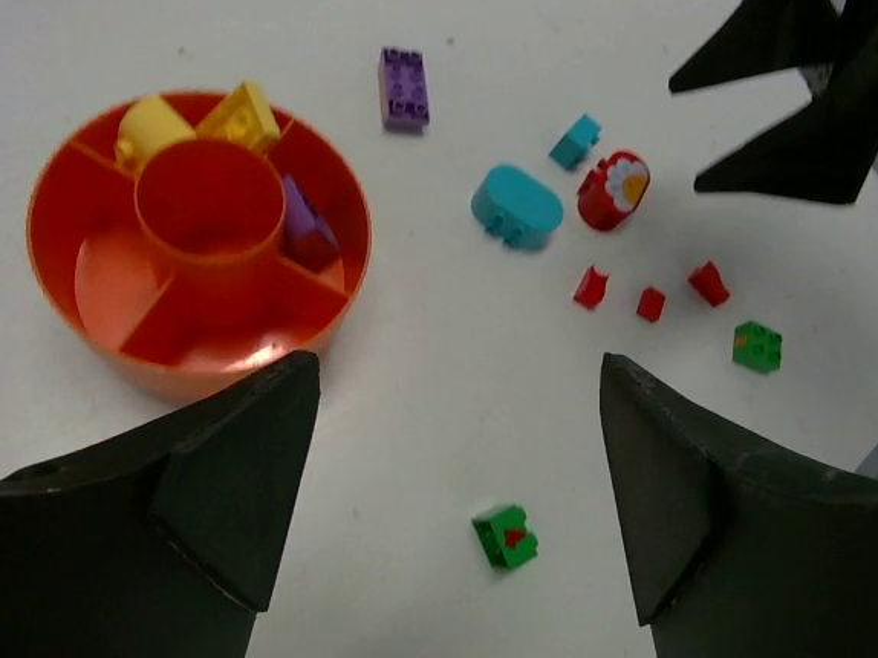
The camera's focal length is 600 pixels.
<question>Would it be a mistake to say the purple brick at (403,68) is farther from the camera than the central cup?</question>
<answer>no</answer>
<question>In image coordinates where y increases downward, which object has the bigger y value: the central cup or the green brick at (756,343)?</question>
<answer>the green brick</answer>
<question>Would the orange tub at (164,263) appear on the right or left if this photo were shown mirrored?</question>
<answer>right</answer>
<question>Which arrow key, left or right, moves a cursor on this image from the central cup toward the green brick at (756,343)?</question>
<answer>right</answer>
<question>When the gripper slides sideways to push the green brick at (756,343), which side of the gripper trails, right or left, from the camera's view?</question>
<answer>left</answer>
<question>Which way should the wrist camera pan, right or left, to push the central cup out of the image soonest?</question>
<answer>right</answer>
